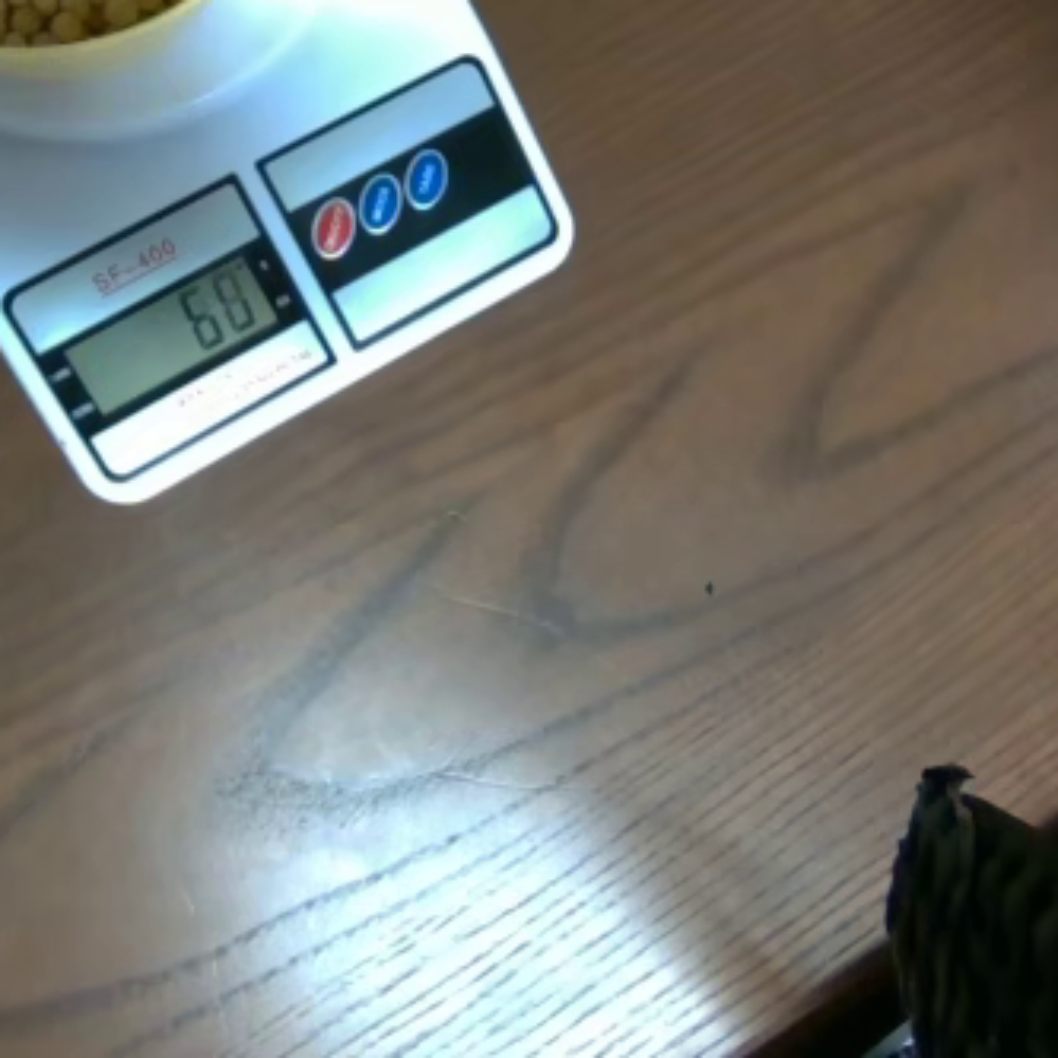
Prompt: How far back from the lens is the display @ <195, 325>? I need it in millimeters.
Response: 270 millimeters

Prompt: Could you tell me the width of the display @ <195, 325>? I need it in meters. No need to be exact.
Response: 0.02 meters

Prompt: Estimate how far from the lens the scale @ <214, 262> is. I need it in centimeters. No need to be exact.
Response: 27 centimeters

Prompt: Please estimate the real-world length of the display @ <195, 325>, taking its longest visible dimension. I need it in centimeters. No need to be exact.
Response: 5 centimeters

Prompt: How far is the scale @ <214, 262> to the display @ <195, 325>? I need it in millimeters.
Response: 17 millimeters

